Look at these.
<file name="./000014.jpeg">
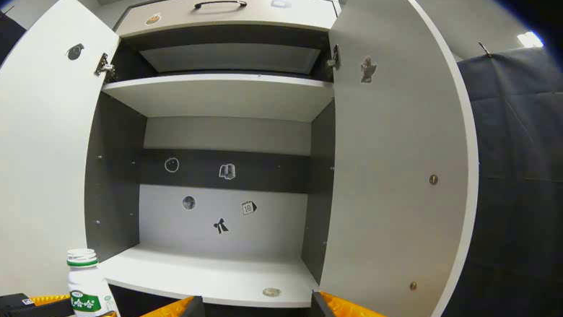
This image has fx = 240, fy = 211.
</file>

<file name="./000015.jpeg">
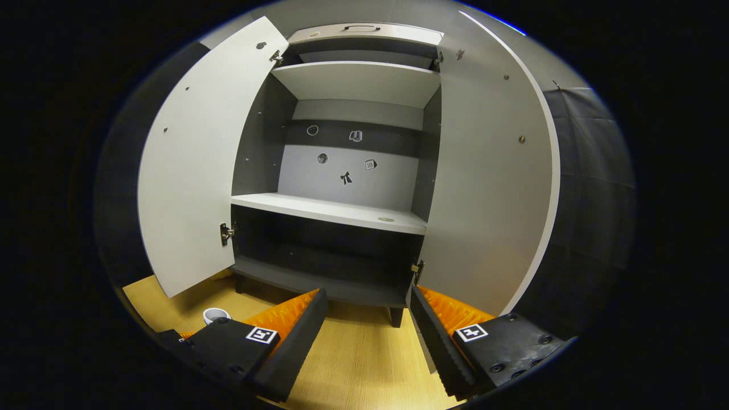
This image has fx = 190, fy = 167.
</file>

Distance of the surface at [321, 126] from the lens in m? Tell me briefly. The depth is 0.572 m.
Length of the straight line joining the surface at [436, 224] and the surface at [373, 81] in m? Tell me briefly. Around 0.493 m, point to point.
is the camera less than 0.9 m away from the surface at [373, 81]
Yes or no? yes
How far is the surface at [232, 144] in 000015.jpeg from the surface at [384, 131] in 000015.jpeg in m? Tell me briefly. Looks like 0.474 m.
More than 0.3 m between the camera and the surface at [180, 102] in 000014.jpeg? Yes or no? yes
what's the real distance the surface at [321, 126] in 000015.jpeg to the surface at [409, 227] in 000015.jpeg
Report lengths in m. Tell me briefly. Close to 0.499 m.
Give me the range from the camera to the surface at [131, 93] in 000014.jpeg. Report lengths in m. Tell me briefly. Approximately 0.422 m.
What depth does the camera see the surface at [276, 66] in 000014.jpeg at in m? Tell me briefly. Close to 0.643 m.
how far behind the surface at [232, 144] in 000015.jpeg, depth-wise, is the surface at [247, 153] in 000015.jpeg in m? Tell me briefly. Around 0.079 m deeper.
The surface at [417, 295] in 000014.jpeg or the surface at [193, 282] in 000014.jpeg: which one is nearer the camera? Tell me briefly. It looks like the surface at [417, 295] in 000014.jpeg is nearer.
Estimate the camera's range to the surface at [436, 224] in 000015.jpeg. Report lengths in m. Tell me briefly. Depth: 0.321 m.
